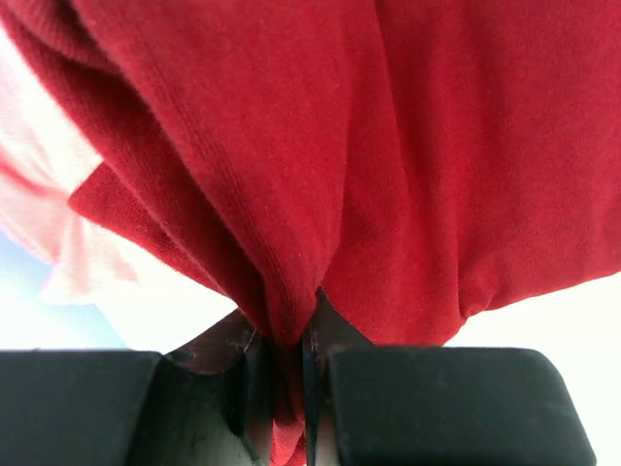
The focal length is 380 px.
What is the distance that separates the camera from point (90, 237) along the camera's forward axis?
0.26 m

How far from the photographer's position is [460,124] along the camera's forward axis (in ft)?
0.57

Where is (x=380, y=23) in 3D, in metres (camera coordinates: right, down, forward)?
(0.029, -0.084, 0.147)

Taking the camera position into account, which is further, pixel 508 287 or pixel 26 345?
pixel 26 345

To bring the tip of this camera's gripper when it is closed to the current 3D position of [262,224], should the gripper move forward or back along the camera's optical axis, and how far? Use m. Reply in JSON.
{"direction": "back", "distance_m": 0.062}

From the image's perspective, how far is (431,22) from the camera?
0.485 ft

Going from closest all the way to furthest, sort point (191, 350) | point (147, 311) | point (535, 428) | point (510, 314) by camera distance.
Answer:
point (535, 428) → point (191, 350) → point (510, 314) → point (147, 311)

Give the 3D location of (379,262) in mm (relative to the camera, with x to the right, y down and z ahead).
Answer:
(33, 11, 172)

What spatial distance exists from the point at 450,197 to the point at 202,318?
23.4cm

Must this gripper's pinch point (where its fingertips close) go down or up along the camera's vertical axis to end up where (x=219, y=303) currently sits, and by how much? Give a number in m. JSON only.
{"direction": "down", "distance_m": 0.036}

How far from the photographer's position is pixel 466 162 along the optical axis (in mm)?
182

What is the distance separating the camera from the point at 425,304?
0.20m

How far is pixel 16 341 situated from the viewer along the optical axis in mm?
335

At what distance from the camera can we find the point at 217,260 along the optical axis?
0.10m

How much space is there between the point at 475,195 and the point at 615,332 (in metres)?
0.16

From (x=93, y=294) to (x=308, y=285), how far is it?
232 millimetres

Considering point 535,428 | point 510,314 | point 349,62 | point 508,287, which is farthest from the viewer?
point 510,314

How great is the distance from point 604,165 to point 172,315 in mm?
320

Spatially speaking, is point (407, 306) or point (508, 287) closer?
point (407, 306)

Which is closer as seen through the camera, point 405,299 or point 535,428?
point 535,428

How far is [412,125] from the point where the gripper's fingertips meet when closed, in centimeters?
8.8

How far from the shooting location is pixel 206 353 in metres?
0.07

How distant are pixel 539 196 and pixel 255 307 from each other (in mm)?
159

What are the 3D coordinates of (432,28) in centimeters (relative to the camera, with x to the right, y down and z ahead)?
(5.0, -8.4, 14.9)

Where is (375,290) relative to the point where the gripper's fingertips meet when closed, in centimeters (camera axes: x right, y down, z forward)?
(3.7, 0.7, 2.6)

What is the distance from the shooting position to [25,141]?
232 mm

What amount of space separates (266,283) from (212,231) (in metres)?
0.02
